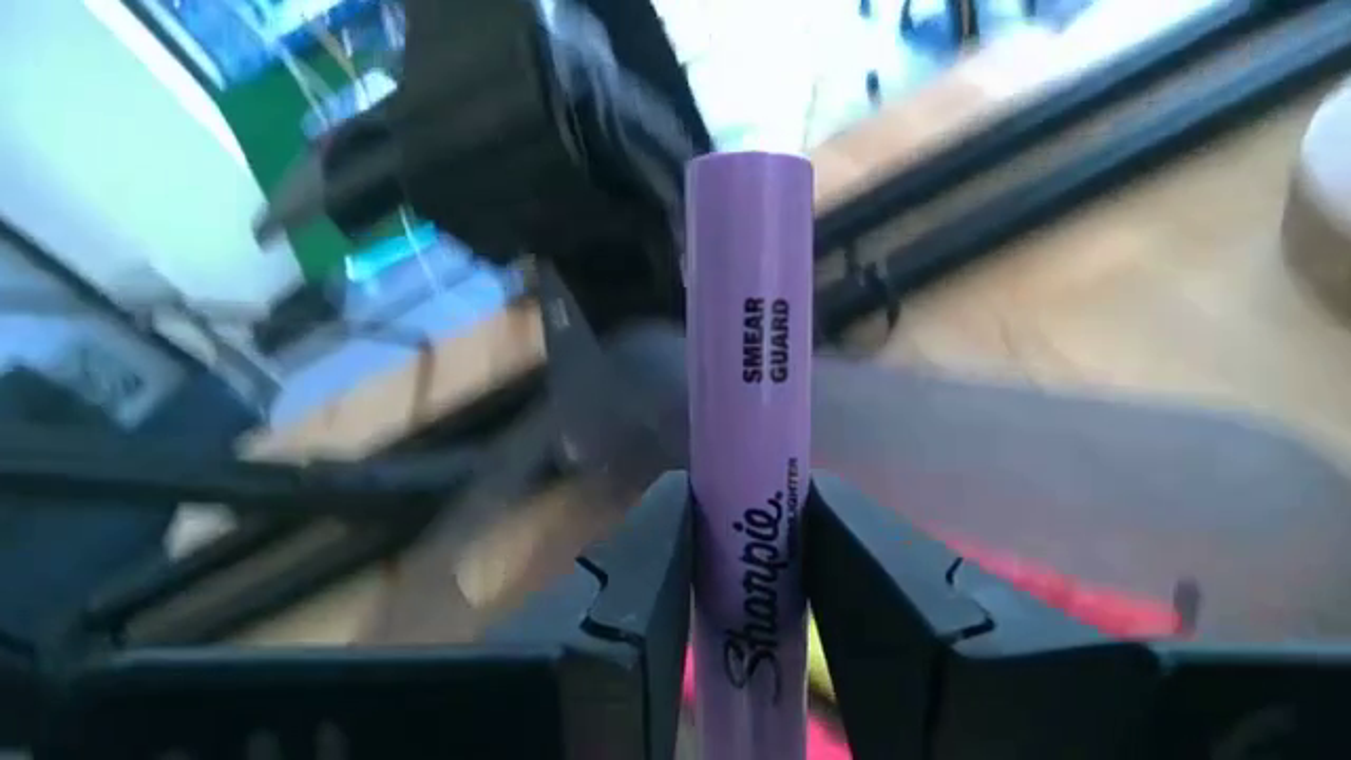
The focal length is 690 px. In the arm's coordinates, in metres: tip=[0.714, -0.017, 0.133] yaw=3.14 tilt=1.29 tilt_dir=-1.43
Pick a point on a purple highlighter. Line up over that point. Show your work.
Purple highlighter: at (748, 402)
Going straight down, the gripper lands at: (753, 497)
Error right in the picture ≈ 0.008 m
Error up in the picture ≈ -0.006 m (as if seen from straight overhead; perspective puts the point's pixel above the landing spot)
Picture right, in the arm's axes = (cos(yaw), sin(yaw)) = (cos(3.14), sin(3.14)) = (-1.000, 0.002)
Picture up, in the arm's axes = (-sin(yaw), cos(yaw)) = (-0.002, -1.000)
Move = error right × picture right + error up × picture up = 0.008 × (-1.000, 0.002) + (-0.006) × (-0.002, -1.000) = (-0.008, 0.006) m
New position = tip + move = (0.714, -0.017) + (-0.008, 0.006) = (0.706, -0.011) m
Length of the move = √((-0.008)² + 0.006²) = 0.010 m
Lined up before the move (within 0.02 m)? 0.010 < 0.02, so yes
